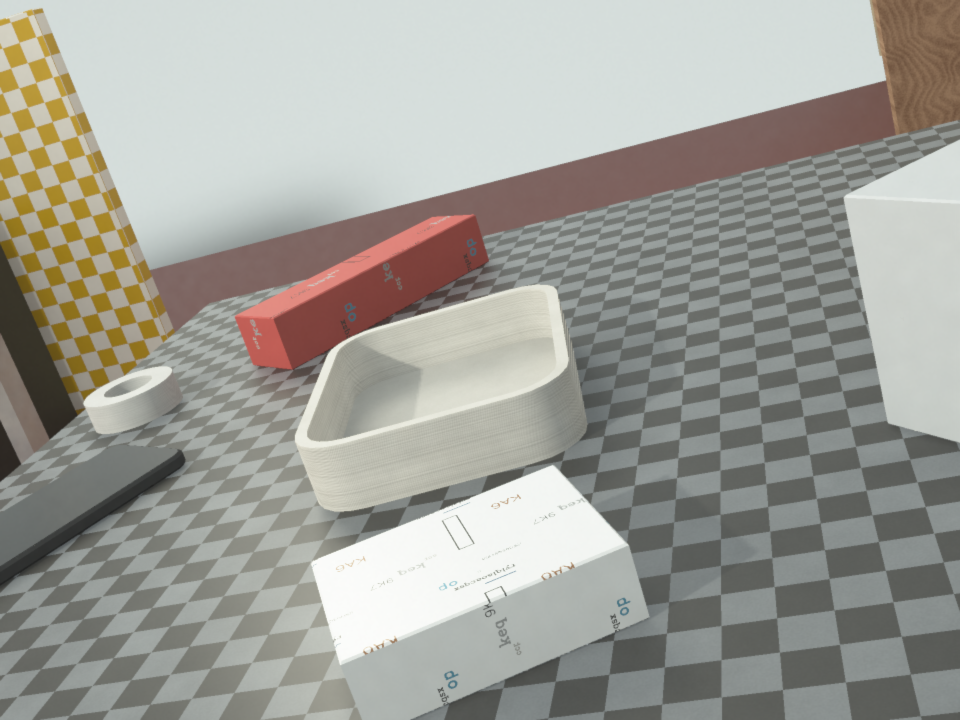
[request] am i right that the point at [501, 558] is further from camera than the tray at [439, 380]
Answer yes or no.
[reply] no
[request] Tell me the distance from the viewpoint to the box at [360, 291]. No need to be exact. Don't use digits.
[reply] seventy-seven centimetres
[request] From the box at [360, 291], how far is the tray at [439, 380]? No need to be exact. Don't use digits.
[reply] sixteen centimetres
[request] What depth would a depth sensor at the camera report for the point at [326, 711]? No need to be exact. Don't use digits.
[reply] thirty-eight centimetres
